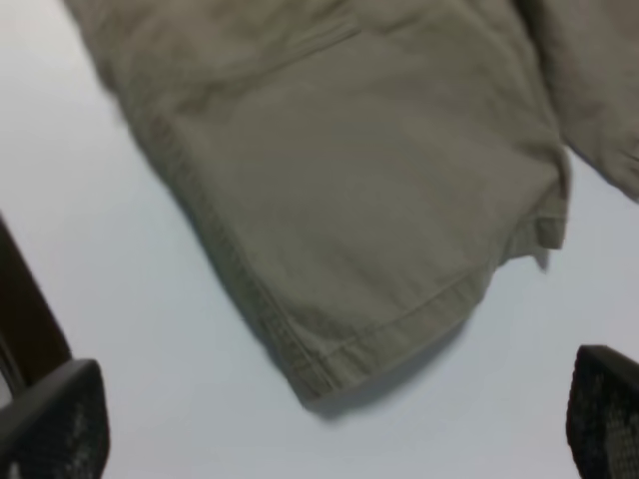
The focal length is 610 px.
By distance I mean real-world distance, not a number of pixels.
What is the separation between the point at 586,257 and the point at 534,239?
4.7 cm

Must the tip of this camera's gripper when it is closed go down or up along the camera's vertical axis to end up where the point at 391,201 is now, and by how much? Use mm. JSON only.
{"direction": "up", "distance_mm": 53}

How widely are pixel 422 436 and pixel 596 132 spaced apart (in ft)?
0.79

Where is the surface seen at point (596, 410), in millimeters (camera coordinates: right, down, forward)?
(51, 32, 115)

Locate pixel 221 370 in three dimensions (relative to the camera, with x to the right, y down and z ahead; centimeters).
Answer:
(-5.6, 7.2, 33.8)

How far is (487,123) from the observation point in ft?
1.30

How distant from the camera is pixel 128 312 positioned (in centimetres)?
32.8

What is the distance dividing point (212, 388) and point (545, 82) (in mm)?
298

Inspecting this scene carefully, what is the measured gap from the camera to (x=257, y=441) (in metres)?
0.34

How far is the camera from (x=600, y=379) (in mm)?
113

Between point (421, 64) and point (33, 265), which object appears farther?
point (421, 64)

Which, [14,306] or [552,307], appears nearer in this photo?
[14,306]

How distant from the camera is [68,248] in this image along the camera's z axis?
32.3 centimetres

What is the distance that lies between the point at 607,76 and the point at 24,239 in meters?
0.39

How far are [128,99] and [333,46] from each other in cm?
12.8

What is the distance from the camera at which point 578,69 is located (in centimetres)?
42.7

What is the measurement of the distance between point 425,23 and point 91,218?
237 mm

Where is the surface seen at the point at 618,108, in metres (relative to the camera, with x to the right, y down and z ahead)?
(0.211, -0.094, 0.436)

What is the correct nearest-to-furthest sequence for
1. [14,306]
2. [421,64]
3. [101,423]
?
[101,423]
[14,306]
[421,64]

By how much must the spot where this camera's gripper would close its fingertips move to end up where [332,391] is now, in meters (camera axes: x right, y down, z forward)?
(0.004, 0.051, 0.204)

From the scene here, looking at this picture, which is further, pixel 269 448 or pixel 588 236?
pixel 588 236

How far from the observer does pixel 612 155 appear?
1.413 ft

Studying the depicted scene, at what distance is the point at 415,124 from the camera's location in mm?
380

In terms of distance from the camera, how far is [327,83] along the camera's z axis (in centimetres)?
37.1

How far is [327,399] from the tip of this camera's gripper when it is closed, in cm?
23.9

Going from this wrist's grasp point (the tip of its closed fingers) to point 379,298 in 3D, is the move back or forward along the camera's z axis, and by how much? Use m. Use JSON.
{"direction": "forward", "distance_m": 0.209}

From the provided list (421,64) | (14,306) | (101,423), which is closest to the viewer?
(101,423)
